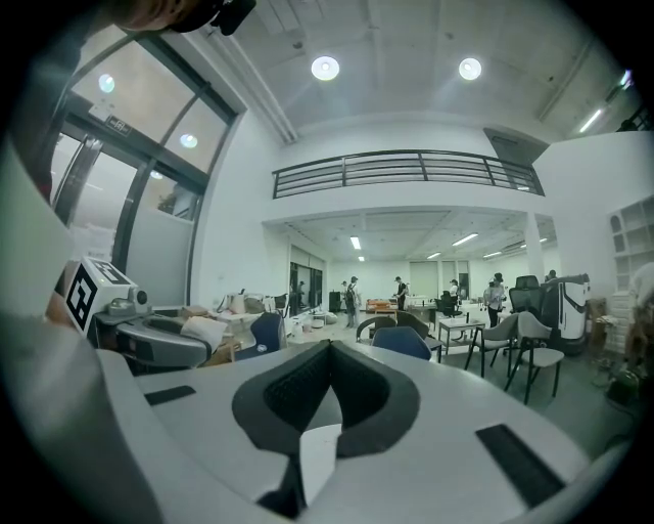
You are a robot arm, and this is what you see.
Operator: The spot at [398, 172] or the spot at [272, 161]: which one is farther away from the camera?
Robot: spot at [272, 161]
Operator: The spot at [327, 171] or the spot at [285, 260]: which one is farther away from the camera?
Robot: spot at [285, 260]
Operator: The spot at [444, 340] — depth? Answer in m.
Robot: 2.39
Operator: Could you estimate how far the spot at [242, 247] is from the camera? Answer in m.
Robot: 2.84
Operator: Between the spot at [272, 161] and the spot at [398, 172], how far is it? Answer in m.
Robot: 3.18
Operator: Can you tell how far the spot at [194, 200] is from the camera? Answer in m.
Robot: 2.21
